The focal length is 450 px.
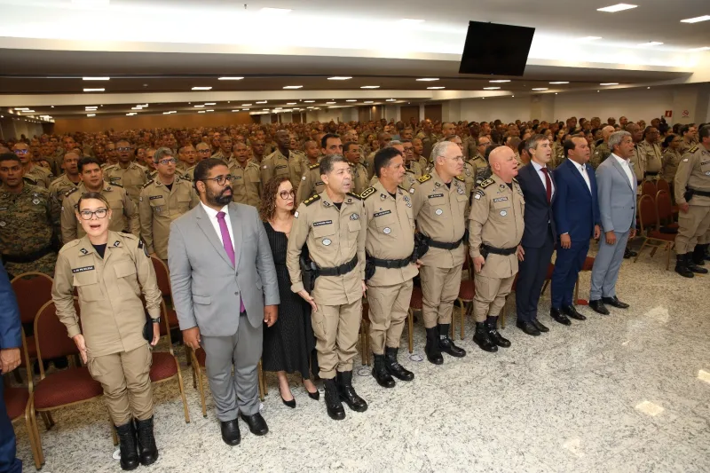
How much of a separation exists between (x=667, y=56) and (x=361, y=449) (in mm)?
13398

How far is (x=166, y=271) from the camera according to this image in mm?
3607

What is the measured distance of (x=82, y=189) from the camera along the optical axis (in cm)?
406

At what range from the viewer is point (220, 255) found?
101 inches

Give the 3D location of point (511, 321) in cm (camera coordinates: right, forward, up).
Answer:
(150, 434, -82)

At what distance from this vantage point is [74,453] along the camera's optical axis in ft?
9.14

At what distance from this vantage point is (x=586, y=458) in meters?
2.55

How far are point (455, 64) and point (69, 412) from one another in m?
7.51

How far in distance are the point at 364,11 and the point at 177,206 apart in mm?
3451

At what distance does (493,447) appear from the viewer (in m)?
2.67

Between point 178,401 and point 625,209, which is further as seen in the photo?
point 625,209

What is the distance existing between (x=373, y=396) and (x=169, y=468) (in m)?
1.37

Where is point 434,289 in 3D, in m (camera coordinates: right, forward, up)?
(0.62, 3.54, -0.42)

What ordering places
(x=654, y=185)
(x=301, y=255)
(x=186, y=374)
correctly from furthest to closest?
(x=654, y=185)
(x=186, y=374)
(x=301, y=255)

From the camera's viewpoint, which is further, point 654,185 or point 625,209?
point 654,185

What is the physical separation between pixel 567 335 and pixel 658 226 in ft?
8.77

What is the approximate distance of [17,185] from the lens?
378 centimetres

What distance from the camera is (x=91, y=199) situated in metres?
2.45

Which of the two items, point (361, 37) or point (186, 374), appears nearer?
point (186, 374)

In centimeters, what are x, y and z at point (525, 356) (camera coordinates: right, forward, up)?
(140, 370, -98)

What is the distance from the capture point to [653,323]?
13.6 feet

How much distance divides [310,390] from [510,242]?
6.36ft

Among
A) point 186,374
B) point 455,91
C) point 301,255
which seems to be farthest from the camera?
point 455,91
